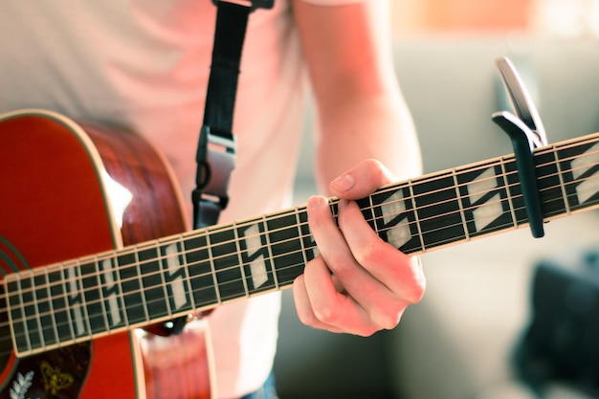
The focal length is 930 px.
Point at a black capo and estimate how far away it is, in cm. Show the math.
Pixel: (522, 141)
Edge pixels: (507, 58), (540, 236)
Size in pixels = √((540 - 507)² + (236 - 58)²) = 181 px
Real size ≈ 11.2 cm
Distance from the camera = focal length · real size / size in pixels = 930 · 11.2 / 181 = 57.5 cm
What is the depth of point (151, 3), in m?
0.739
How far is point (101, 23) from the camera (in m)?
0.744
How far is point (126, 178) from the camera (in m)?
0.725
